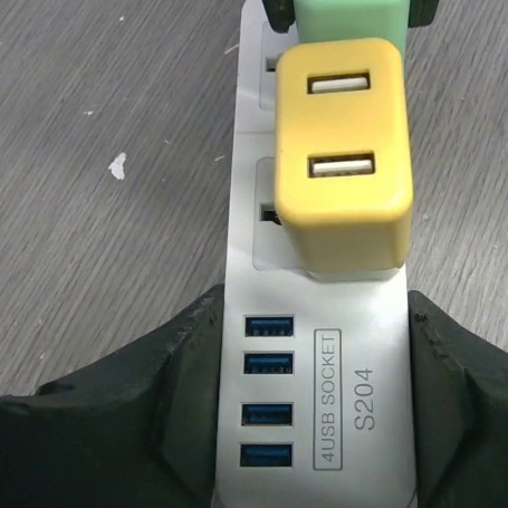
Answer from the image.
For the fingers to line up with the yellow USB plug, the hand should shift 0.006 m right.
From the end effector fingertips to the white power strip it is 0.048 m.
